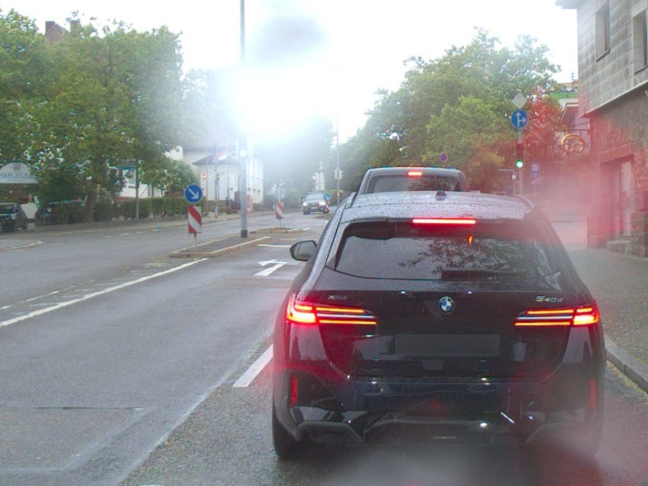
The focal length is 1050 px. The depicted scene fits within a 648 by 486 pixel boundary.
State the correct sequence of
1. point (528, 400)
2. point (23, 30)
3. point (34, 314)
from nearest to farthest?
point (528, 400), point (34, 314), point (23, 30)

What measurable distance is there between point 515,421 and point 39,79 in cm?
5779

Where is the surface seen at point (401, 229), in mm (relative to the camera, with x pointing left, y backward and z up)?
(-388, -5313, 64)

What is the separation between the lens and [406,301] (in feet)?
17.3

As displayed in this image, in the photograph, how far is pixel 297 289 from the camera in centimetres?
538

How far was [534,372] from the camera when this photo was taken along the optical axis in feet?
17.3

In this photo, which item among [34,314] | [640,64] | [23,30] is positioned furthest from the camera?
[23,30]

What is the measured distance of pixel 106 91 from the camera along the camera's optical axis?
55912 mm

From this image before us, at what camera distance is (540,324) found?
5.25m

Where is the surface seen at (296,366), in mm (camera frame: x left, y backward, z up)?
(133, -5357, -588)

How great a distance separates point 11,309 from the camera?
14.0m

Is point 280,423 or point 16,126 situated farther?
point 16,126

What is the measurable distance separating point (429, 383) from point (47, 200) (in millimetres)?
54908

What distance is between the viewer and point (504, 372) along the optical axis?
5238 mm

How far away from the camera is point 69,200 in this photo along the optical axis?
58.5 m

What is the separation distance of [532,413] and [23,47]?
5646 cm

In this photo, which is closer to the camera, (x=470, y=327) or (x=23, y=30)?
(x=470, y=327)

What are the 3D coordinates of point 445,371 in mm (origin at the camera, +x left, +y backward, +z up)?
(-603, -5237, -610)

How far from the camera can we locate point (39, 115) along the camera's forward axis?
55791 mm

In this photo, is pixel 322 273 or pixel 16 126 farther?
pixel 16 126

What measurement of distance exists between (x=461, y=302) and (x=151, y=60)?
184 ft

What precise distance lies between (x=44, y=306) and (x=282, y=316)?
31.6ft

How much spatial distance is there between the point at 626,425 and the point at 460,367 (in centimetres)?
89
